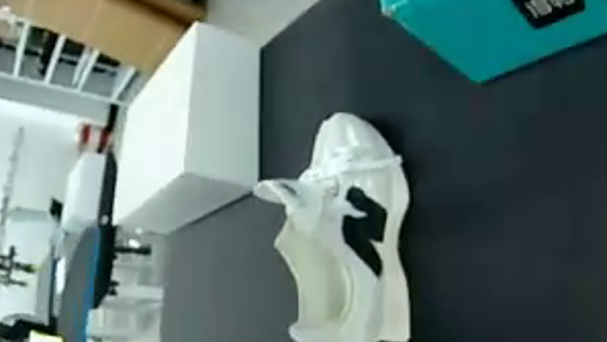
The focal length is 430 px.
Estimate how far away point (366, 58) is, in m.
0.554
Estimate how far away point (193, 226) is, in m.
0.912
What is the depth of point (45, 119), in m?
4.331
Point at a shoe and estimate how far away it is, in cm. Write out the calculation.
Pixel: (348, 201)
Opposite edges: (279, 251), (402, 220)
Apparent span = sqrt((402 - 279)**2 + (251 - 220)**2) = 127 px
Actual span ~ 13.9 cm
Distance from the camera = focal length * actual span / apparent span = 430 * 13.9 / 127 = 47.1 cm
